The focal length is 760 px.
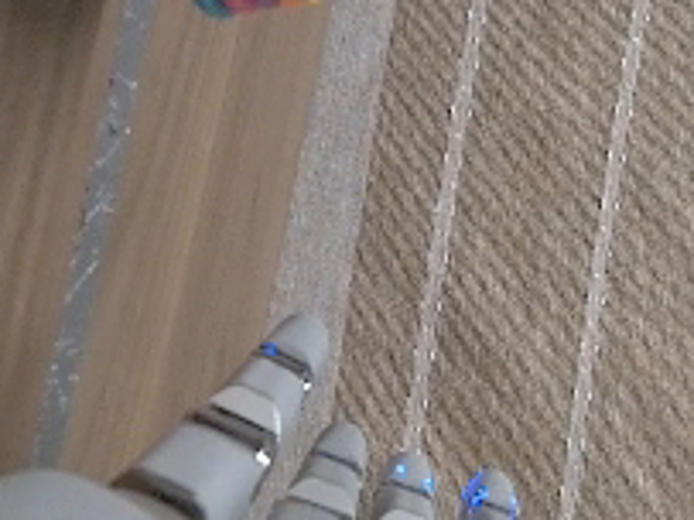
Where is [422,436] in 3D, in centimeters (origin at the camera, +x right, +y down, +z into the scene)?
(4.7, 10.1, 45.5)

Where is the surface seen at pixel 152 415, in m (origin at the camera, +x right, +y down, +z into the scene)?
(-0.075, 0.059, 0.311)

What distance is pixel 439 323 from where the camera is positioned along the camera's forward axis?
0.469 m

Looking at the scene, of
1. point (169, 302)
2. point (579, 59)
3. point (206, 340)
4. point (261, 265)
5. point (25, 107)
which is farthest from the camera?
point (579, 59)

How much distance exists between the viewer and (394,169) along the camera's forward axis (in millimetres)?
490

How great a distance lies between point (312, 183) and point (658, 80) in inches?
9.12

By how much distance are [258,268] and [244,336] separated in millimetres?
35

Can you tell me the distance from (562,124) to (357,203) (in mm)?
140

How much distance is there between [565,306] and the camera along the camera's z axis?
1.530ft

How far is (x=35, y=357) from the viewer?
219 mm

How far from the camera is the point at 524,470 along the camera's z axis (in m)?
0.447

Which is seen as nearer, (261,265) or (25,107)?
(25,107)

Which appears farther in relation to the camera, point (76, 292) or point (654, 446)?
point (654, 446)

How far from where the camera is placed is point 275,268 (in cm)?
46.9

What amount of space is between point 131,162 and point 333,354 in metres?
0.232

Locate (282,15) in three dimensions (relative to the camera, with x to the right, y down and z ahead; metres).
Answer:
(-0.027, -0.105, 0.398)

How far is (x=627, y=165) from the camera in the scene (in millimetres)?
482

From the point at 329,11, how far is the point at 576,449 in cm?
29.4

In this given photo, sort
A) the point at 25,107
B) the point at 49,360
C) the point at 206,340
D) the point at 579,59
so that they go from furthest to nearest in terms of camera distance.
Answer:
the point at 579,59 → the point at 206,340 → the point at 49,360 → the point at 25,107

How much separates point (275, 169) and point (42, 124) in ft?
0.749

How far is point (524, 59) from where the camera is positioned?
0.500 metres

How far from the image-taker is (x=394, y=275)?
477 millimetres

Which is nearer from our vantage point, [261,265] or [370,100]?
[261,265]
